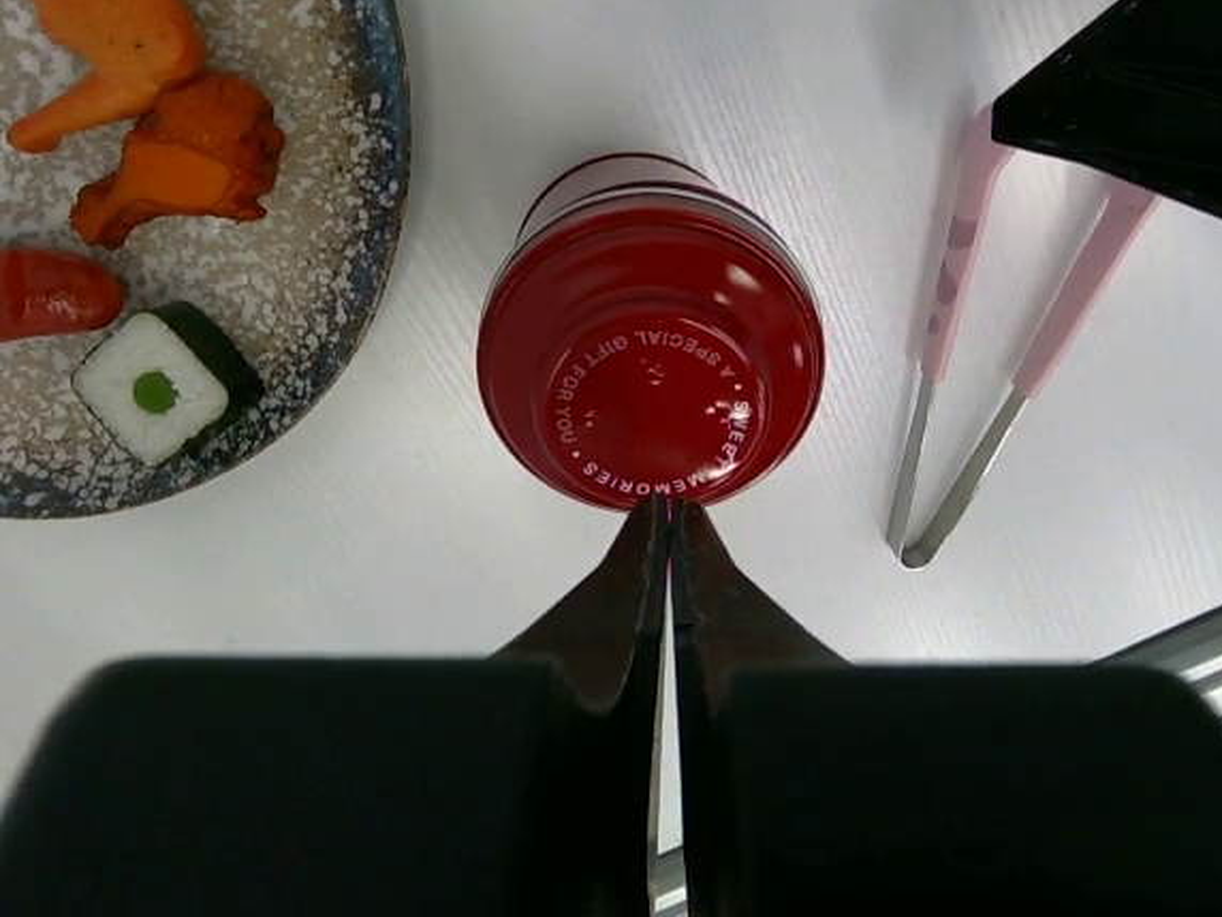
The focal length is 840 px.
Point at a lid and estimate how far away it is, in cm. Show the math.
Location: (652, 355)
Edges: (480, 361), (821, 336)
Span in pixels = sqrt((821 - 480)**2 + (361 - 336)**2) = 342 px
Real span ~ 8.1 cm
Depth = focal length * real span / span in pixels = 840 * 8.1 / 342 = 19.9 cm
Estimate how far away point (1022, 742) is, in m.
0.032
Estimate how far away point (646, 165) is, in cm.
26.7
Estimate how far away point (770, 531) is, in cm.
34.4
